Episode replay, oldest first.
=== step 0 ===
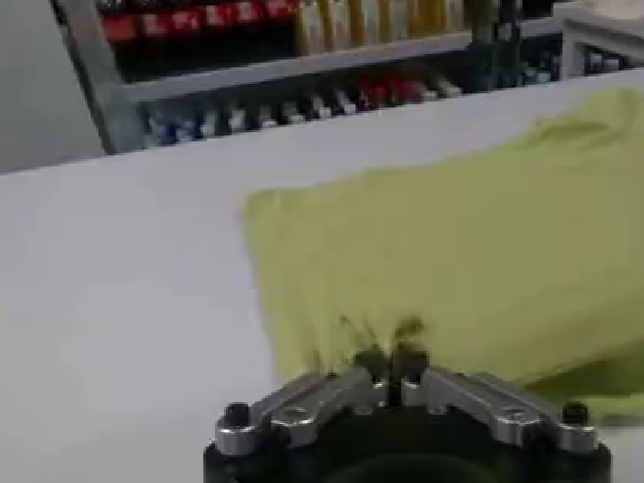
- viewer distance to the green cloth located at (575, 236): 1.1 ft
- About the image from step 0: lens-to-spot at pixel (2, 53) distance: 5.5 ft
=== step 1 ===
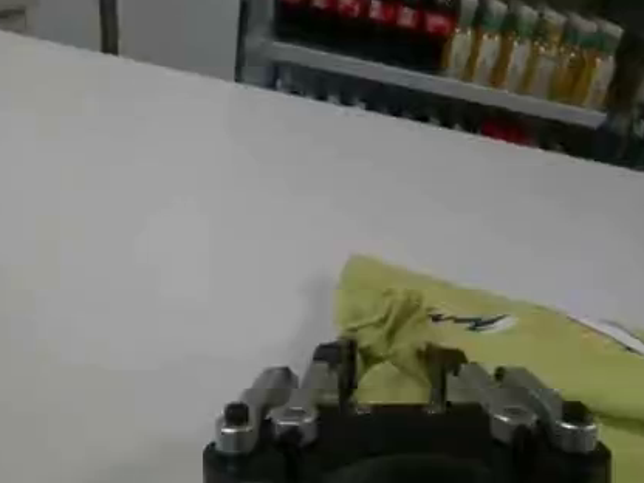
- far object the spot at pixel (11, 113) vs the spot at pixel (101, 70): the spot at pixel (101, 70)
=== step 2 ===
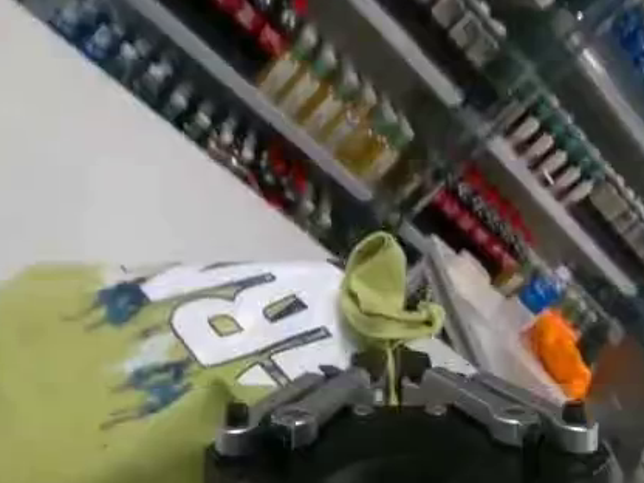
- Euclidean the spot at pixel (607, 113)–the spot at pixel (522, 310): 2.9 ft
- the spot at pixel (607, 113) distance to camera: 5.1 ft
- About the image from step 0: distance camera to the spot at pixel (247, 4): 3.9 ft
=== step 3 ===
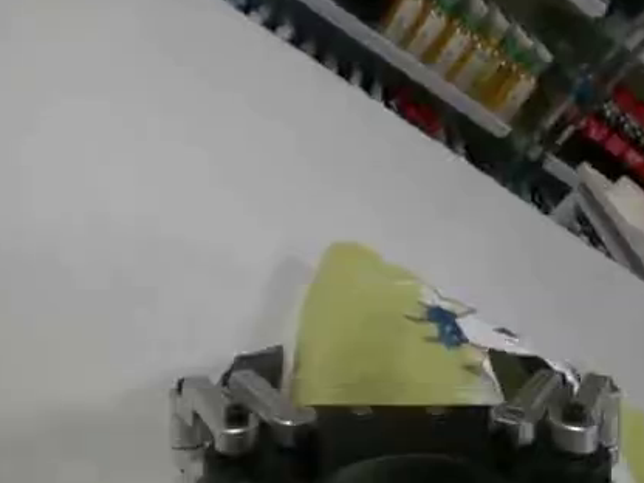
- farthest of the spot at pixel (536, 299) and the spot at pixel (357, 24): the spot at pixel (357, 24)
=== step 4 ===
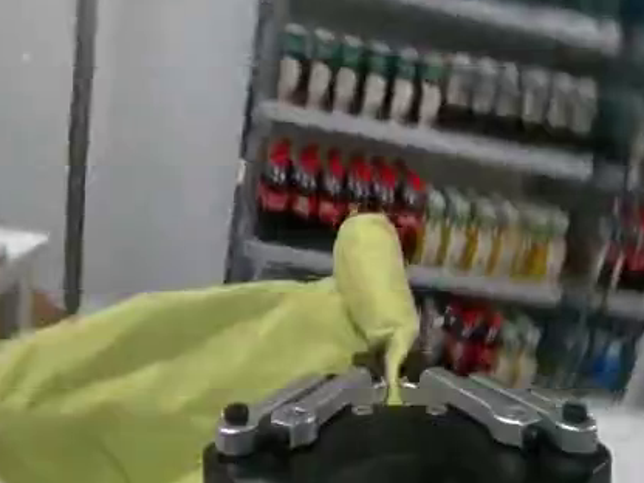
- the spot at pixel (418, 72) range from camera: 4.4 ft
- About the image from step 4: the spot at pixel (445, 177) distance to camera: 5.5 ft
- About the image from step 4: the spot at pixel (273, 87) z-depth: 4.3 ft
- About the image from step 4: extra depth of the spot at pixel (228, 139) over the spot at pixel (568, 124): 1.6 ft
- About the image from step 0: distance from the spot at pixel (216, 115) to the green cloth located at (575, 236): 4.0 ft
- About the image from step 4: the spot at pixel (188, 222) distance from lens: 6.4 ft
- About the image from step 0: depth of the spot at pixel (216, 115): 4.6 ft
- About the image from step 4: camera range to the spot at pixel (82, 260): 6.6 ft
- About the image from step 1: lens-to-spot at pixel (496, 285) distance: 1.0 ft
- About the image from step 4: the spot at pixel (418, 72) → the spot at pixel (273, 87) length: 1.3 ft
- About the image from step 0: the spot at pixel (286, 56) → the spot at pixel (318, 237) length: 3.2 ft
